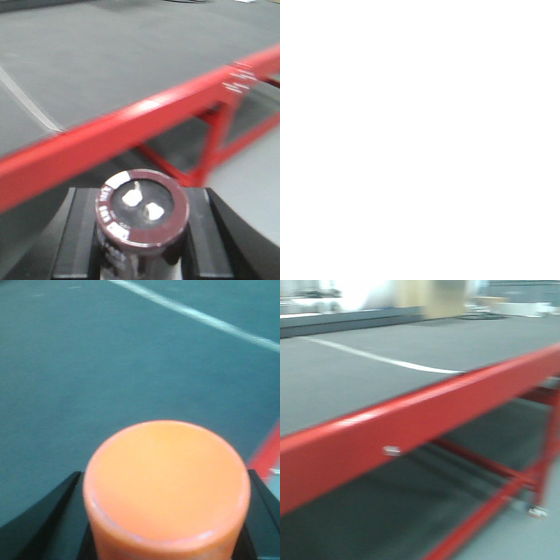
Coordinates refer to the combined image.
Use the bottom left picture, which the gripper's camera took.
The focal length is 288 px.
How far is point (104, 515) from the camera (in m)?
0.072
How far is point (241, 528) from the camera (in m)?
0.081
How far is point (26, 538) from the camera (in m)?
0.071
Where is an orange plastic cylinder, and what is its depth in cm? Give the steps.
Pixel: (166, 479)
Endpoints: (83, 489), (250, 489)
Size in pixels = 250 - 83 = 167 px
Actual size: about 4.6 cm
Depth = focal length * actual size / size in pixels = 288 * 4.6 / 167 = 7.9 cm
